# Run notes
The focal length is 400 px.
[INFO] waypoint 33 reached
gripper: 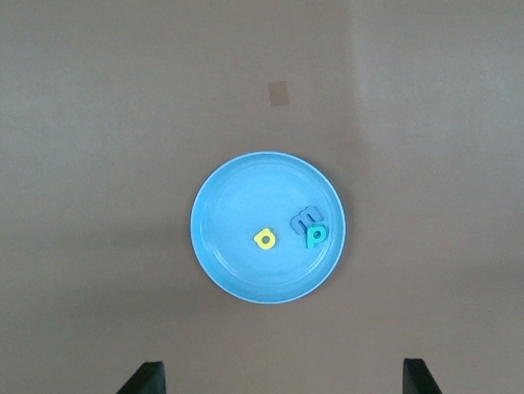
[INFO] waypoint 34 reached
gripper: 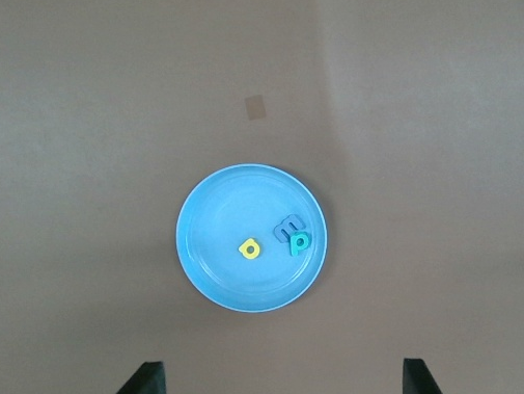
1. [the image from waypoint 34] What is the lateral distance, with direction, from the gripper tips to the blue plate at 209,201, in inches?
left: 5.0 inches
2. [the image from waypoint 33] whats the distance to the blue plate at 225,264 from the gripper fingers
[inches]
15.2 inches
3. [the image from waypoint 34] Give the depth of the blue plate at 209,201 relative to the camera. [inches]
21.0 inches
